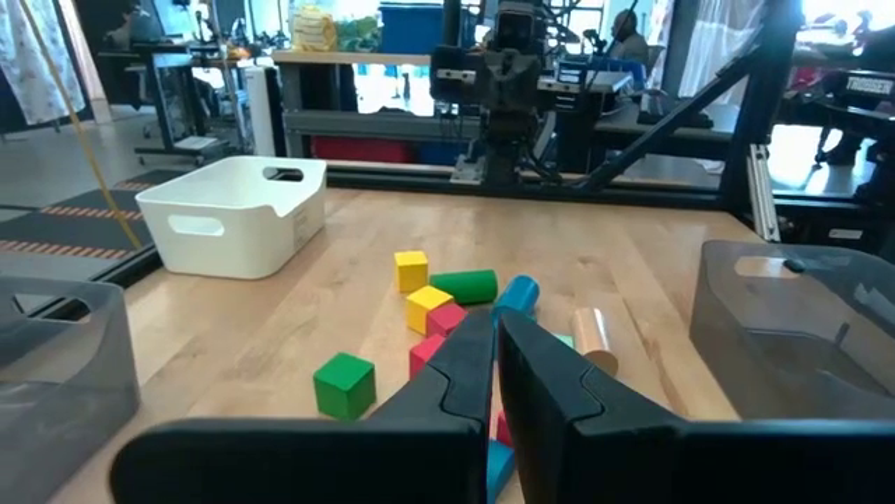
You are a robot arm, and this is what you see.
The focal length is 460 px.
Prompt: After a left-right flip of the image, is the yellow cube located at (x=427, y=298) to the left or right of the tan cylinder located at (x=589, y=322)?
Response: Right

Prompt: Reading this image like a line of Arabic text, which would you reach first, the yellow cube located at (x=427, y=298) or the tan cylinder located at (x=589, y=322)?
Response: The tan cylinder

